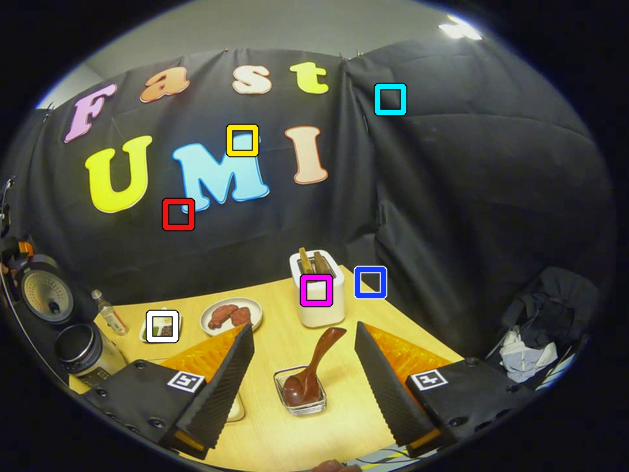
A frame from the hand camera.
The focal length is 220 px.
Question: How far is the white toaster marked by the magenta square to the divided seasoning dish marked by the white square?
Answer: 20.7 in

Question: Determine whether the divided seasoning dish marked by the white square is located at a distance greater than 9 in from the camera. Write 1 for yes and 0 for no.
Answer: 1

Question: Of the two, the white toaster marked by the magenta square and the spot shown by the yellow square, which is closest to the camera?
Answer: the white toaster marked by the magenta square

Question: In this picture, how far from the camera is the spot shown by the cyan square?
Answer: 32.9 in

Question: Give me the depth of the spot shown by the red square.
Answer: 27.2 in

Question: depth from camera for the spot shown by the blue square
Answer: 40.7 in

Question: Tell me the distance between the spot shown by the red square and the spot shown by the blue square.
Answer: 37.8 in

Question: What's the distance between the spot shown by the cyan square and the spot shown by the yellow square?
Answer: 31.7 in

